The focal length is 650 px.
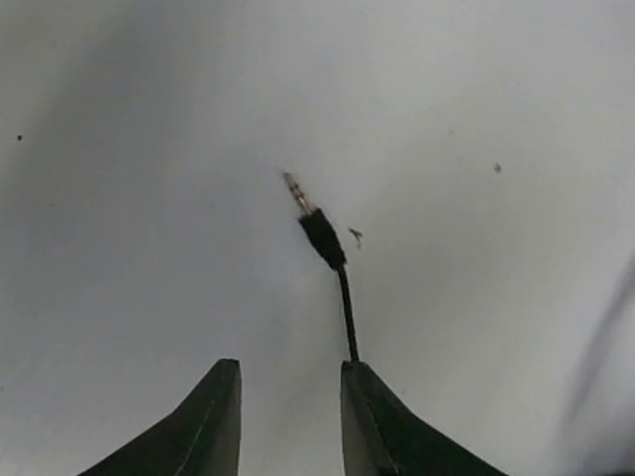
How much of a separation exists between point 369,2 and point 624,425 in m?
0.184

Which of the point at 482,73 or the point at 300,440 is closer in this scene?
the point at 300,440

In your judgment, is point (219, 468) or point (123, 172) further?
point (123, 172)

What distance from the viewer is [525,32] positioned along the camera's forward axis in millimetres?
235

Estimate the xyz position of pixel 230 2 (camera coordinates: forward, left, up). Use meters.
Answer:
(0.201, 0.026, 0.071)

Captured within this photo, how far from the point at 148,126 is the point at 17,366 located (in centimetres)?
7.9

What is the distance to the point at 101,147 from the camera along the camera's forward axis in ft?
0.620

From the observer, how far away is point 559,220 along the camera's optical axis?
23.9cm

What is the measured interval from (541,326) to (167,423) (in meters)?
0.170

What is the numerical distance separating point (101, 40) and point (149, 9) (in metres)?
0.017

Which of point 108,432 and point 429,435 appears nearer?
point 429,435

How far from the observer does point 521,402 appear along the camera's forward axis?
0.769 ft

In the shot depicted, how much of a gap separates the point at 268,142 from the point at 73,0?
68 mm

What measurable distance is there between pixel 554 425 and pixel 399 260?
90 millimetres

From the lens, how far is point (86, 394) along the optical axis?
0.611 feet

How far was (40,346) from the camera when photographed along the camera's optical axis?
0.183 m

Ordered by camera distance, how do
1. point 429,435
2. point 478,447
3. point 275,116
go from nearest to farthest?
point 429,435 < point 275,116 < point 478,447

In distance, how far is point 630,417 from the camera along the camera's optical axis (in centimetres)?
25.0

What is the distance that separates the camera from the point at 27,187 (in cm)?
18.2

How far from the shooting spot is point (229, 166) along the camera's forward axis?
0.201 metres

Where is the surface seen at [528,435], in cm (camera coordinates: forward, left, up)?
(23.5, -7.7, -7.3)

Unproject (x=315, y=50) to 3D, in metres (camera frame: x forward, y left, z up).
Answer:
(0.210, 0.001, 0.059)

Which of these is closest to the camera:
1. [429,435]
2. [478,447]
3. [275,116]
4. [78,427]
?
[429,435]
